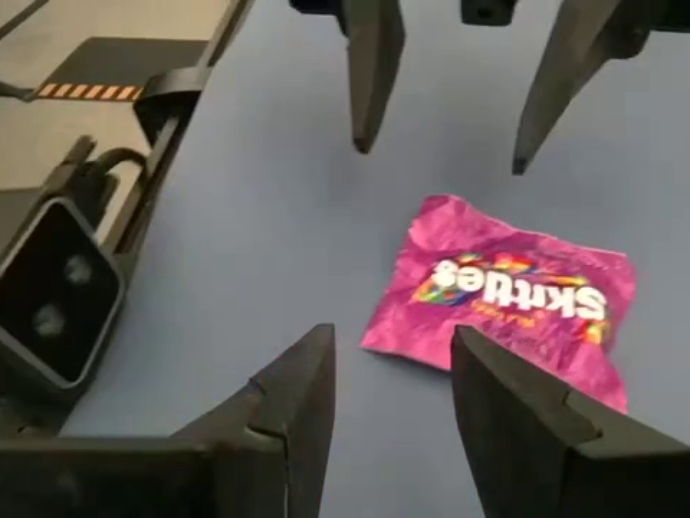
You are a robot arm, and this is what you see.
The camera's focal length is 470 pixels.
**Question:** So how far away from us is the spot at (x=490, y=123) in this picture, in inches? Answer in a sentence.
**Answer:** From where the picture was taken, the spot at (x=490, y=123) is about 9.1 inches away.

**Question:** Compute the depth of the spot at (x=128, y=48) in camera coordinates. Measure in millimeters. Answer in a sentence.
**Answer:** The distance from the camera to the spot at (x=128, y=48) is 2008 millimeters.

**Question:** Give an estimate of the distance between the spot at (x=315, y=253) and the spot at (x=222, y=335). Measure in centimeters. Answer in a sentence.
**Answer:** The vector from the spot at (x=315, y=253) to the spot at (x=222, y=335) has a length of 4.6 centimeters.

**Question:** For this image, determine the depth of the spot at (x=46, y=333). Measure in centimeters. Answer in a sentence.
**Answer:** The spot at (x=46, y=333) is at a depth of 12.6 centimeters.

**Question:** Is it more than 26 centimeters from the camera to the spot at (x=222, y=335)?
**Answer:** no

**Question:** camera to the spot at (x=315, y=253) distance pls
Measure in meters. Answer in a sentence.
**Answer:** From the viewpoint of this photo, the spot at (x=315, y=253) is 0.179 meters away.

